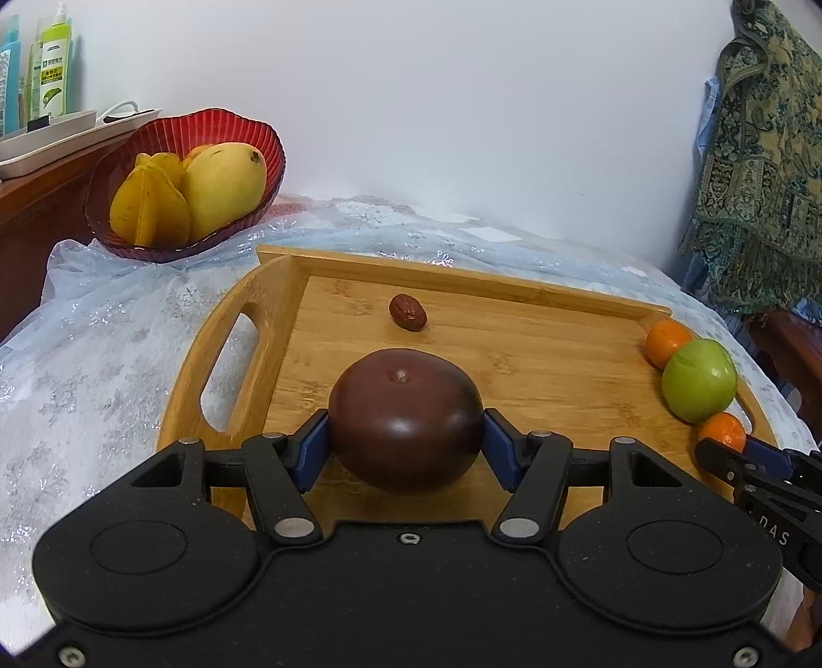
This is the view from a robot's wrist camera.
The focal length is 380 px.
Input: Give me the width of the dark brown round fruit, please. Report lengths in inches.
Output: Somewhere near 2.2 inches.
Input: Which is closer to where the photo was taken from, the wooden tray or the dark brown round fruit?
Output: That's the dark brown round fruit.
